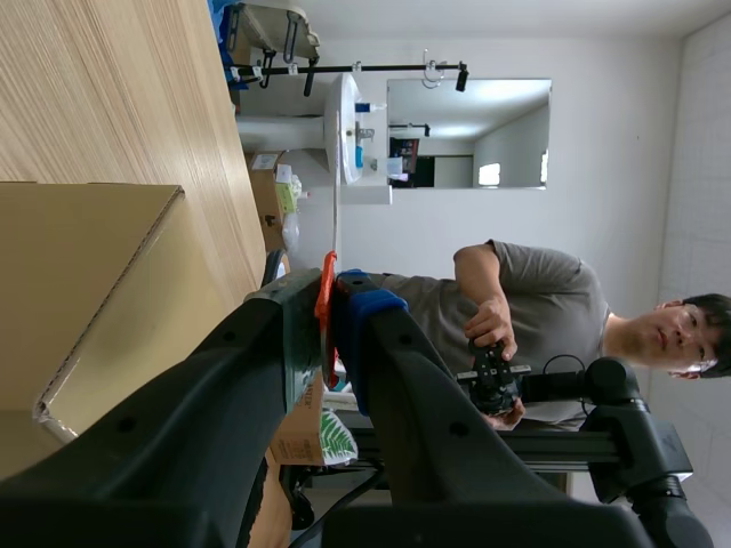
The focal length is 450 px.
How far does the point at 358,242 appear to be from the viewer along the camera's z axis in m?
2.601

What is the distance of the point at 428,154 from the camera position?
2686mm

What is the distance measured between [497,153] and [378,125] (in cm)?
74.2

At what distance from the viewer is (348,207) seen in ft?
8.424

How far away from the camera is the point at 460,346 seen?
0.928 m

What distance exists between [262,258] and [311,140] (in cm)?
174.0

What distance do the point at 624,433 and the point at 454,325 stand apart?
0.380 meters

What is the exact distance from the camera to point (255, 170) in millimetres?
2045

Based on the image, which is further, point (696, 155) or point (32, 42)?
point (696, 155)

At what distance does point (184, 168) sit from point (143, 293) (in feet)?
0.942

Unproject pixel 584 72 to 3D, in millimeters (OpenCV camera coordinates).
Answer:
(1128, -1061, 2352)

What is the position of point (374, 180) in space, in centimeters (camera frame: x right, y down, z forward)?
(0.9, -50.5, 249.6)

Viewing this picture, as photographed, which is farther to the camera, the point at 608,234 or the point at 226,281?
the point at 608,234

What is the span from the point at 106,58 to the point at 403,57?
2384 mm

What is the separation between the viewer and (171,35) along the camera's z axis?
371mm

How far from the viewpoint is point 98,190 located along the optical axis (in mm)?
169

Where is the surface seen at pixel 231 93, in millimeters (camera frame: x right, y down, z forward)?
(-675, -853, 2120)

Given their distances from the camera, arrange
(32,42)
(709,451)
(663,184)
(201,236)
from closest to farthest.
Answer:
1. (32,42)
2. (201,236)
3. (709,451)
4. (663,184)

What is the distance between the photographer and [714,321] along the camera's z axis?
2.804 ft

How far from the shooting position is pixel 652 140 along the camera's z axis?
2.384 metres

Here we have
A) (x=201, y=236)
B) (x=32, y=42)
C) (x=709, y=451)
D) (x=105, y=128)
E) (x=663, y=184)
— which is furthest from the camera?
(x=663, y=184)

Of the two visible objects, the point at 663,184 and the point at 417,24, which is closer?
the point at 417,24

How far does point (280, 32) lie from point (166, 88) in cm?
191.7
